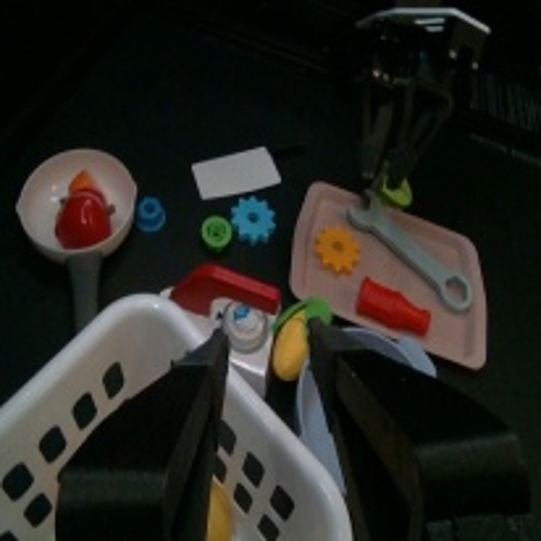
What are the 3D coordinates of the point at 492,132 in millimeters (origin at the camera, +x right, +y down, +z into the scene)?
(335, -156, 632)

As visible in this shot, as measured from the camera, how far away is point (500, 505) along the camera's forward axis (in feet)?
0.24

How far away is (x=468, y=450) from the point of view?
7.3cm

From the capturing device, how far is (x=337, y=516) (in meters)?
0.23

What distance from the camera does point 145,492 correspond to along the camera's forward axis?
69 millimetres

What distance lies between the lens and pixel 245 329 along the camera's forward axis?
1.237 ft

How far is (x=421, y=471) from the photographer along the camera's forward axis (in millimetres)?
71

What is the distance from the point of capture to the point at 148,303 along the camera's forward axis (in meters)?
0.28

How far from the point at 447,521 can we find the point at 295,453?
0.18 meters

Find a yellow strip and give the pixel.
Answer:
[216,523]

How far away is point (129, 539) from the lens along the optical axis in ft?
0.22

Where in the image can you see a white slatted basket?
(30, 418)

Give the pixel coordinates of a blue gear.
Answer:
(253,216)

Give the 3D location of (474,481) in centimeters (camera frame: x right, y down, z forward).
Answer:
(3.5, 2.7, 7.1)
